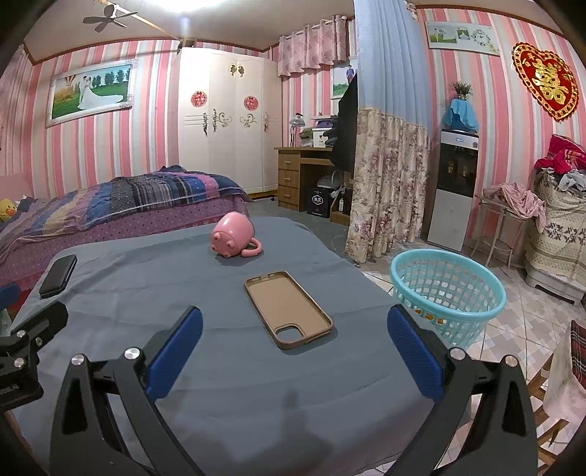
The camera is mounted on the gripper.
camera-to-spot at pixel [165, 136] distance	2.5 metres
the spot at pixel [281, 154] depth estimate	2.6 metres
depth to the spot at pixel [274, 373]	0.2 metres
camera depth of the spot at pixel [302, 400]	0.2 metres
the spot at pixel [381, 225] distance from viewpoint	1.3 metres
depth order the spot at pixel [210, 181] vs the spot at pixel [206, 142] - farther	the spot at pixel [206, 142]
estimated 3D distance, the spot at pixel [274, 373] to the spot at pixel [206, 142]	2.8 metres
